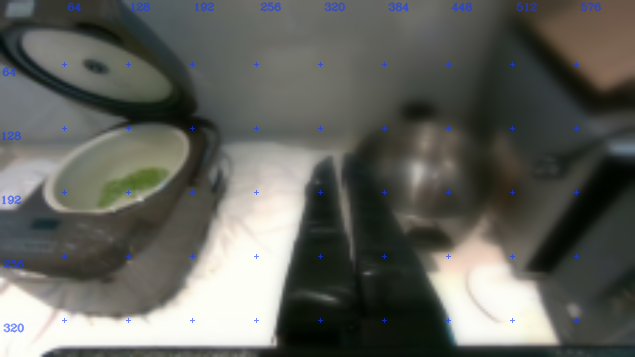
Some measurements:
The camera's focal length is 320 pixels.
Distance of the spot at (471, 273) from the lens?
531 mm
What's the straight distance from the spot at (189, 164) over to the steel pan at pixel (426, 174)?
455 mm
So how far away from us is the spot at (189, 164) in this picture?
525 mm
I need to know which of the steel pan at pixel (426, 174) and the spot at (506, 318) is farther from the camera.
the steel pan at pixel (426, 174)
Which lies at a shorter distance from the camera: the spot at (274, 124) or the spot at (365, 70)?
the spot at (365, 70)
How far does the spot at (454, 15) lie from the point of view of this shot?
573 mm
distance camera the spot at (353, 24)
595 mm
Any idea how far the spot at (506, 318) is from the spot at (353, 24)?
562 mm
